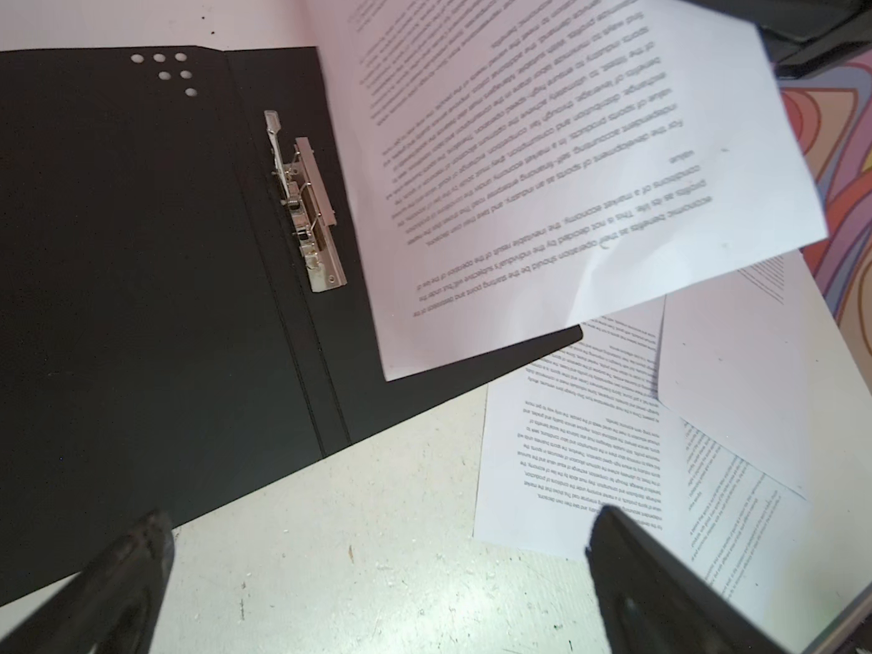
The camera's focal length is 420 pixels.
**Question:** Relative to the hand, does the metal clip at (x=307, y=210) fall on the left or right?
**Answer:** left

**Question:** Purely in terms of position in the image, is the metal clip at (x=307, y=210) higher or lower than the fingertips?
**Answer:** higher

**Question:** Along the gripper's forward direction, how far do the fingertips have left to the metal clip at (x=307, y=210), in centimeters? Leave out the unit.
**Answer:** 25.4

